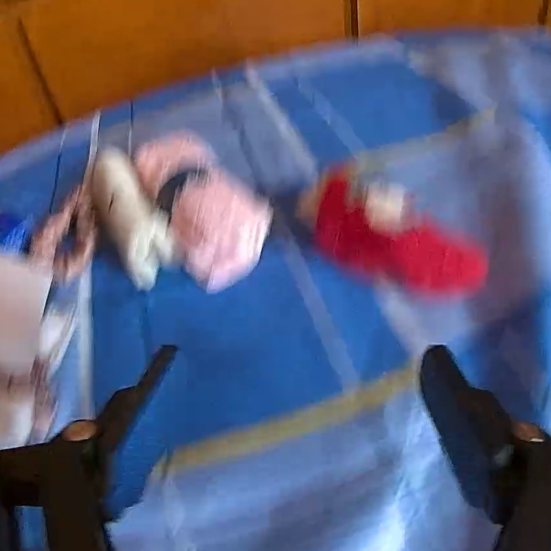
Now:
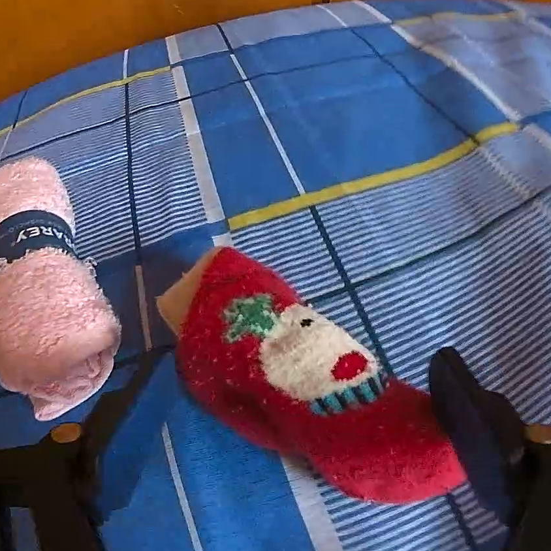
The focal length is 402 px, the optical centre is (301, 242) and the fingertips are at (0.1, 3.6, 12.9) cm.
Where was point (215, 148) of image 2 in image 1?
[298, 131]
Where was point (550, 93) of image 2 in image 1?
[519, 91]
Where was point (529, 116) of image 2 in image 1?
[503, 106]
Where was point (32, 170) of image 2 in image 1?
[187, 136]
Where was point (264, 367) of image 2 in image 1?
[367, 222]
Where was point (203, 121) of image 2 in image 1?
[286, 116]
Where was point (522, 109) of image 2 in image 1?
[498, 102]
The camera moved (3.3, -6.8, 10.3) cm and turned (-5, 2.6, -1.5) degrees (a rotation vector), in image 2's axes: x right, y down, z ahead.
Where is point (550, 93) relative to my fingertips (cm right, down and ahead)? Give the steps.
Same point in image 1: (519, 91)
Lens distortion: too large to triangulate
Depth ≈ 22.0 cm
Right of the camera ≈ 16.8 cm
Down from the camera ≈ -10.1 cm
From the fingertips = (right, down, depth) - fingertips = (16.8, -10.1, 22.0) - (0.1, 3.6, 12.9) = (16.7, -13.7, 9.1) cm
Between the fingers? no
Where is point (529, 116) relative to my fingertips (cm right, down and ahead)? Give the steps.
Same point in image 1: (503, 106)
Lens distortion: too large to triangulate
Depth ≈ 19.8 cm
Right of the camera ≈ 13.3 cm
Down from the camera ≈ -7.3 cm
From the fingertips = (right, down, depth) - fingertips = (13.3, -7.3, 19.8) - (0.1, 3.6, 12.9) = (13.2, -10.9, 6.9) cm
Between the fingers? no
